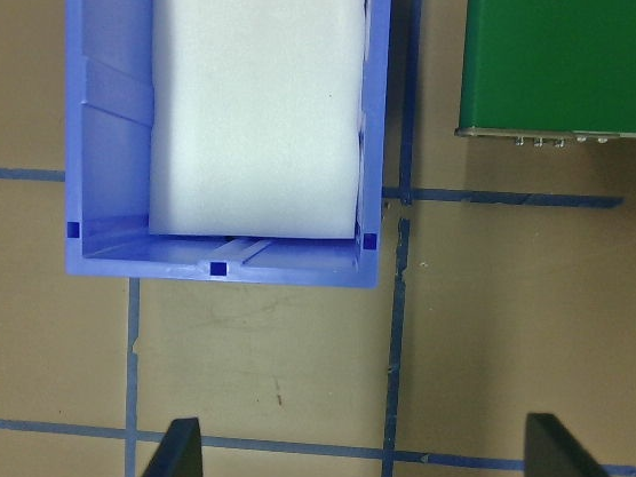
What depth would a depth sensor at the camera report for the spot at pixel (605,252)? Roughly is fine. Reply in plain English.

Maybe 45 centimetres.

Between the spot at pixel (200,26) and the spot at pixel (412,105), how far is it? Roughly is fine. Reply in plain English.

Close to 19 centimetres.

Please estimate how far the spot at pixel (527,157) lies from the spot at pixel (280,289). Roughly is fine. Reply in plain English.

24 centimetres or so.

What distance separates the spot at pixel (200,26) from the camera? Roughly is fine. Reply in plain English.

Estimated at 43 centimetres.

